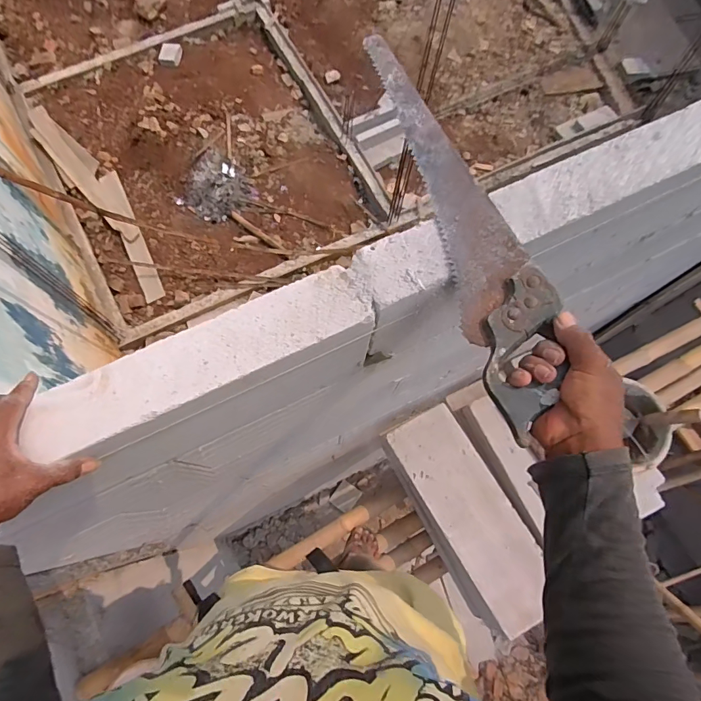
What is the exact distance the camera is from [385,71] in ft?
1.920

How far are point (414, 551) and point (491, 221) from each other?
1.146 metres

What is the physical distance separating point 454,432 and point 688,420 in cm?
57.3

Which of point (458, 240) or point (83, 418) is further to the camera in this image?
point (458, 240)

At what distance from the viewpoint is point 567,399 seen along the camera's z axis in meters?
0.371

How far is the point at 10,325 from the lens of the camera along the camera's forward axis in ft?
6.838

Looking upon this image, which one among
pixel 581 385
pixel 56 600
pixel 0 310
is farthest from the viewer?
pixel 0 310

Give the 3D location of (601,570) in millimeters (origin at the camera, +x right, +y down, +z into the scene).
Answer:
(198, 175, 321)

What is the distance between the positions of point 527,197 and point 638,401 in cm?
98.5

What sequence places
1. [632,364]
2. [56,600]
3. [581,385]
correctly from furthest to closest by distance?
1. [632,364]
2. [56,600]
3. [581,385]

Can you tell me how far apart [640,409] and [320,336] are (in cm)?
115.6

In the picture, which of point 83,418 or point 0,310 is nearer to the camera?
point 83,418

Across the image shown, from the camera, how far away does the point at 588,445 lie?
35.3 cm

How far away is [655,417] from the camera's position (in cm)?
116.7

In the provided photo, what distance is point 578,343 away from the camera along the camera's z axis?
0.384 m

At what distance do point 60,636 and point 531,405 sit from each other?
5.164 feet

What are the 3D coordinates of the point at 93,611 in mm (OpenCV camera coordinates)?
(-838, 853, 1236)

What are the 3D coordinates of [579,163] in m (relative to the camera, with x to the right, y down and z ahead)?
(0.264, -0.210, 0.530)

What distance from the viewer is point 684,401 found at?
162.2 centimetres

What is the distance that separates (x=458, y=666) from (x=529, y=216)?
0.477 meters

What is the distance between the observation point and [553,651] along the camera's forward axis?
0.328 meters

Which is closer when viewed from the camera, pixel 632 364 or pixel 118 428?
pixel 118 428

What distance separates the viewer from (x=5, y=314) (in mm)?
2099
